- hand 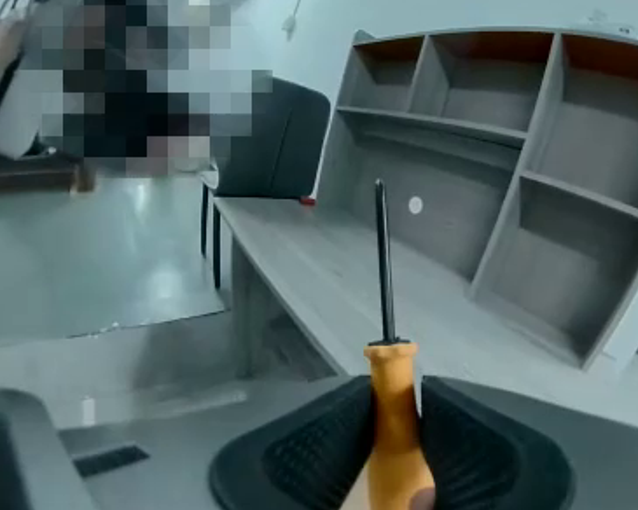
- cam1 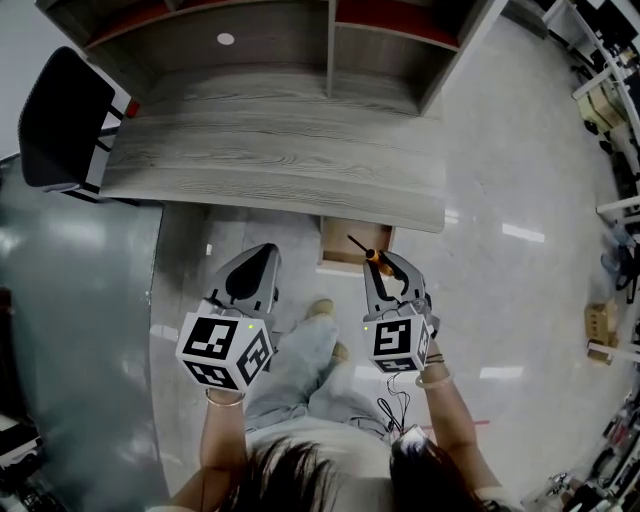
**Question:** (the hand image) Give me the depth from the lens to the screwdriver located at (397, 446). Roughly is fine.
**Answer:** 97 mm

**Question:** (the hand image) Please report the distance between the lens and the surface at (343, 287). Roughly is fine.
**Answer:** 456 mm

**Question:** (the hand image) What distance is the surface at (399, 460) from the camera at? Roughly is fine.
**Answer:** 95 mm

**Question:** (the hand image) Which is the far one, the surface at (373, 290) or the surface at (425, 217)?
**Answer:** the surface at (425, 217)

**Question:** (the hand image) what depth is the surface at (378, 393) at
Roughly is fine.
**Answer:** 105 mm

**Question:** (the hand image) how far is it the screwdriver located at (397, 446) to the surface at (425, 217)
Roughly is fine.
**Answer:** 672 mm

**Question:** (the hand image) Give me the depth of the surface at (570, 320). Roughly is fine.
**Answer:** 367 mm

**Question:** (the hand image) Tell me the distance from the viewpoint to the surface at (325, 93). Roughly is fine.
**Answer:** 1090 mm

